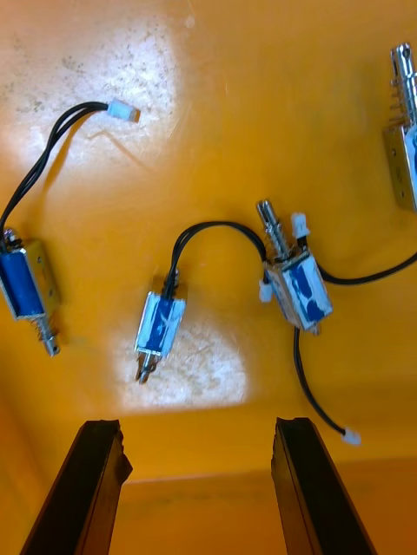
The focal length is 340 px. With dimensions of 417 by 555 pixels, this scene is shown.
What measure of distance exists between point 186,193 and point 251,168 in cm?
2.6

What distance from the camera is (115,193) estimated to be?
132 millimetres

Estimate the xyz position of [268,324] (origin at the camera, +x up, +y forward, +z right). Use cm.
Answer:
(-2.5, 15.3, 3.0)

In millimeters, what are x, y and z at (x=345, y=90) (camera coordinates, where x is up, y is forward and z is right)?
(61, 116, 50)

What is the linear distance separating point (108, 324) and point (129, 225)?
4.9 cm

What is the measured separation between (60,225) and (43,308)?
0.112ft

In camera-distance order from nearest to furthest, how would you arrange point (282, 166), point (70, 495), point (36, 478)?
point (70, 495), point (282, 166), point (36, 478)

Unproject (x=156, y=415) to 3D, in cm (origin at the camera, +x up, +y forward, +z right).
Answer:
(-7.6, 17.7, -2.3)

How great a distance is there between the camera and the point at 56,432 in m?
0.18

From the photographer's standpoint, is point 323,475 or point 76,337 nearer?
point 323,475

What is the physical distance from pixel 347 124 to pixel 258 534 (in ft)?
0.62

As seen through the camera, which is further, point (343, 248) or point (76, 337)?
point (76, 337)

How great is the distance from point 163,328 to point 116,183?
60 mm

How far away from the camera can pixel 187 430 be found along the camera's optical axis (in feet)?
0.59

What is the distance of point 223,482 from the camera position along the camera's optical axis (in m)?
0.19

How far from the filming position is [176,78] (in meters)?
0.12

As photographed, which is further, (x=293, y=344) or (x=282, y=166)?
(x=293, y=344)

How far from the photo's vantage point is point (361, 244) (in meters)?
0.14

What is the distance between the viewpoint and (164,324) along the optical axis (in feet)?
0.45

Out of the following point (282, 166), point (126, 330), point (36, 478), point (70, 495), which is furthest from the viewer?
point (36, 478)

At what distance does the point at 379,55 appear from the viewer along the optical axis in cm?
11.2

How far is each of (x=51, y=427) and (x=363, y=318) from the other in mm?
168

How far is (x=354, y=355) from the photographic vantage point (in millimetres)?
158
